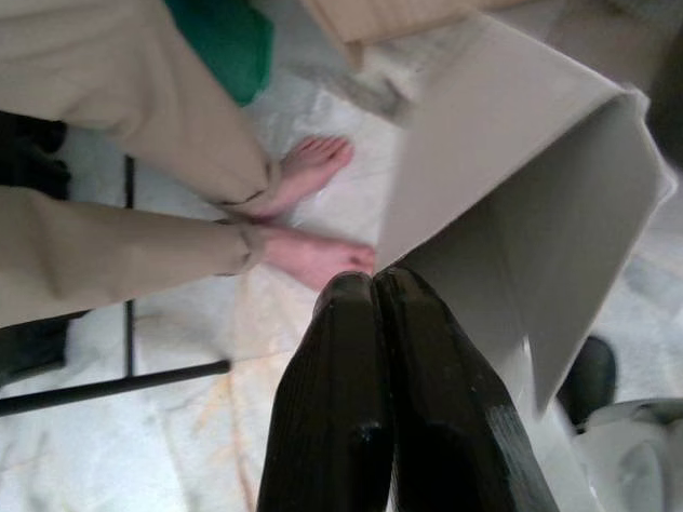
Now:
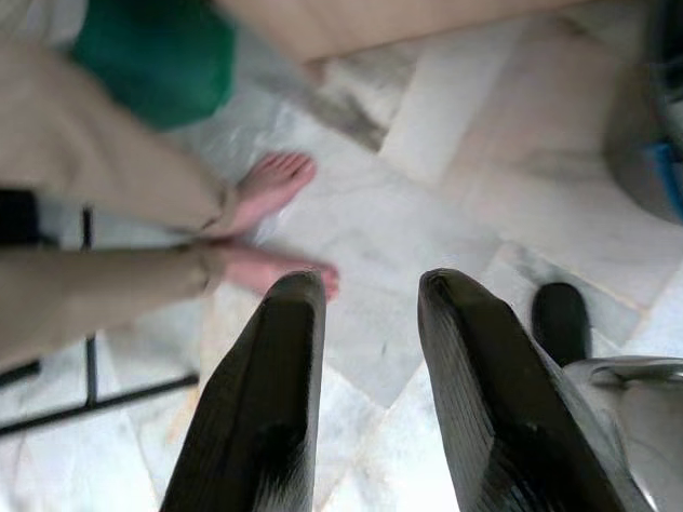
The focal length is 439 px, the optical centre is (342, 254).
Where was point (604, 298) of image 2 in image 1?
[651, 269]
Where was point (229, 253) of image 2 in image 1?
[268, 230]
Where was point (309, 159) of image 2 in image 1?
[347, 141]
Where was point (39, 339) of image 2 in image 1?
[100, 288]
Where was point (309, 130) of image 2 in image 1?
[347, 113]
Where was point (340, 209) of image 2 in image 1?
[378, 189]
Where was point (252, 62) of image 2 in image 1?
[288, 52]
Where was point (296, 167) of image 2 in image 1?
[335, 149]
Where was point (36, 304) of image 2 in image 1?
[100, 250]
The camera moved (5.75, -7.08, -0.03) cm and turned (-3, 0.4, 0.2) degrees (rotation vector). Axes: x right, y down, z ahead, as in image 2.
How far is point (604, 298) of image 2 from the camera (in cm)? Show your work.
Match in image 1: (651, 269)
Lens distortion: small
Corrected for the turn = (651, 269) rotated by (3, -0.4, -0.2) degrees = (646, 245)
Disparity in y = 245 - 298 = -53 px
Pixels from centre = 245 - 254 = -9 px
Depth = (focal length · move down - pixels from centre · move ahead) / disparity = (439 · (-7.08) - (-9) · (-0.03)) / (-53) = (-3108.12 - 0.27) / (-53) = -3108.39 / (-53) = 58.6 cm
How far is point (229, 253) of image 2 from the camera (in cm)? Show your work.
Match in image 1: (268, 230)
Lens distortion: small
Corrected for the turn = (268, 230) rotated by (3, -0.4, -0.2) degrees = (264, 207)
Disparity in y = 207 - 253 = -46 px
Pixels from centre = 207 - 254 = -47 px
Depth = (focal length · move down - pixels from centre · move ahead) / disparity = (439 · (-7.08) - (-47) · (-0.03)) / (-46) = (-3108.12 - 1.41) / (-46) = -3109.53 / (-46) = 67.6 cm
